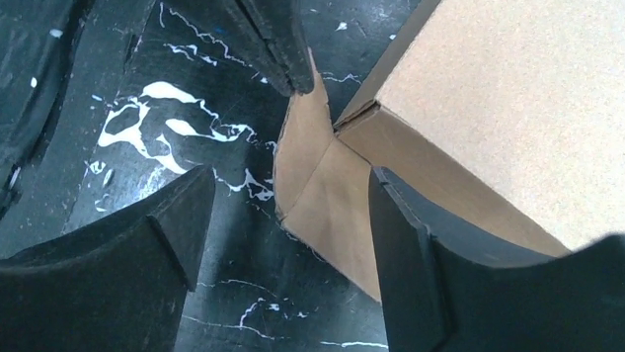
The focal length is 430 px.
[request] Would the gripper still be short of the box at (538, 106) after advancing 5.7 cm in the direction it points? Yes or no?
[reply] no
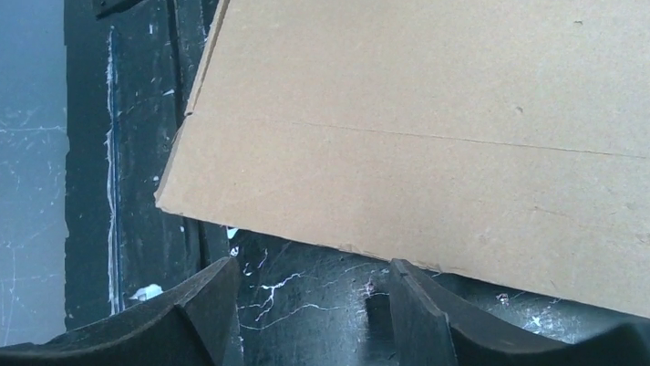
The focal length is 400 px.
[request] Would the gripper still be short of the cardboard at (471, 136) after advancing 12 cm in the direction it points? Yes or no?
[reply] no
